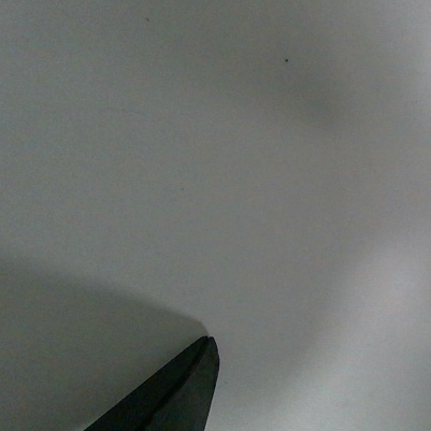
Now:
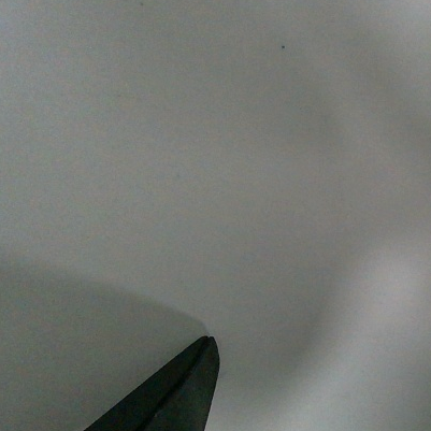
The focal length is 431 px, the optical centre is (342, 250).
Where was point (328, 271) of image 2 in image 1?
[331, 270]
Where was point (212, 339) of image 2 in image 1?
on the gripper
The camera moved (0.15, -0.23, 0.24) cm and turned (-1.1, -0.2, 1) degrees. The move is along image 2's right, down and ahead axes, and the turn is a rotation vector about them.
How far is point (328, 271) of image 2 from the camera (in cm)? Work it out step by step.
Same point in image 1: (331, 270)
Lens distortion: small
Corrected for the turn = (331, 270) rotated by (1.1, 0.2, -1) degrees = (333, 262)
Shift in y = 262 - 271 = -9 px, too small to triangulate
Estimated depth ≈ 11.6 cm
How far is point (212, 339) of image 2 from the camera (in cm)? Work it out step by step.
Same point in image 1: it moves with the camera, so can't triangulate
Estimated depth ≈ 9.4 cm
